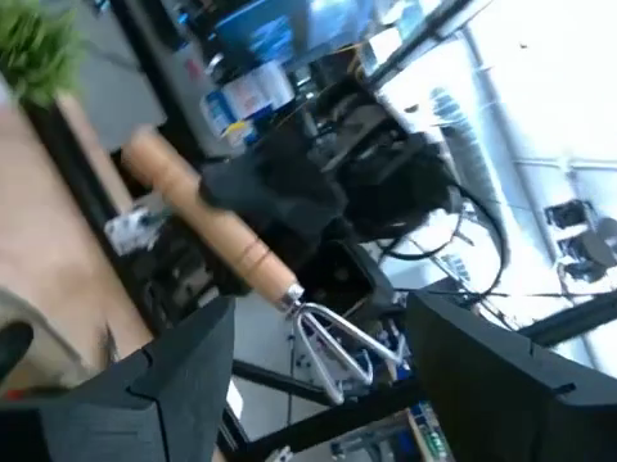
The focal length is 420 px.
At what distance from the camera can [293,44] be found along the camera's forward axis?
1163 mm

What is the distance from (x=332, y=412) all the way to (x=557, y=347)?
14.16 inches

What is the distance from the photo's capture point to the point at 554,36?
3.097 meters

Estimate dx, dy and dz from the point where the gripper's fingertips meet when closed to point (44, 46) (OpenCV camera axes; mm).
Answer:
(-282, -216, 310)

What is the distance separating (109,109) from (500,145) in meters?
3.481

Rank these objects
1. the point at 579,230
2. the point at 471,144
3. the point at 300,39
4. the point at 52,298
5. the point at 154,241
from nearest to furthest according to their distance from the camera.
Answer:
the point at 52,298 → the point at 154,241 → the point at 300,39 → the point at 579,230 → the point at 471,144

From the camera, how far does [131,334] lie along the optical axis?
567 mm

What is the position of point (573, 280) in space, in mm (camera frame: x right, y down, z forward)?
(2179, 409, 3567)

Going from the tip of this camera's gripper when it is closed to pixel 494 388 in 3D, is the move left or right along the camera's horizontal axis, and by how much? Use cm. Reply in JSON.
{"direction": "right", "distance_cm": 2.9}

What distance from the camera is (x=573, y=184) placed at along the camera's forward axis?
11.905ft

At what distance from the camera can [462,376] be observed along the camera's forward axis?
8.2 centimetres

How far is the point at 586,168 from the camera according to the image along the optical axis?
3.413 metres

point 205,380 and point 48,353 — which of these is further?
point 48,353

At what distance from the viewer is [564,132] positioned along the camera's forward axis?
3459 millimetres

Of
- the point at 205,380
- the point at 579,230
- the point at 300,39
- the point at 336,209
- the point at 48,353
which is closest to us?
the point at 205,380

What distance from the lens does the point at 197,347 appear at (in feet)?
0.241

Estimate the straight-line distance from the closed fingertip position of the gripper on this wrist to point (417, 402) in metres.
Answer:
0.608

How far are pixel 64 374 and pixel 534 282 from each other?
4.690m

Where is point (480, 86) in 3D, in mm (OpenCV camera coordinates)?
(1600, -1357, 4024)

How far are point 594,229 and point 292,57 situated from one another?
9.551 feet

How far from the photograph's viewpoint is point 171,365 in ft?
0.218

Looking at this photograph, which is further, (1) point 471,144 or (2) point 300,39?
(1) point 471,144

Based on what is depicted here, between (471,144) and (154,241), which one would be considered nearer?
(154,241)

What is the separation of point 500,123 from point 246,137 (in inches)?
143.88

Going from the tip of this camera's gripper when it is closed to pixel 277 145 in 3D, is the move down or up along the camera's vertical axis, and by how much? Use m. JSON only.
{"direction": "up", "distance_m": 0.066}

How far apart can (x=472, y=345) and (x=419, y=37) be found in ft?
12.051

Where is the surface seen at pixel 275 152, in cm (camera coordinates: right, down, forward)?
(-1.8, -4.2, 22.3)
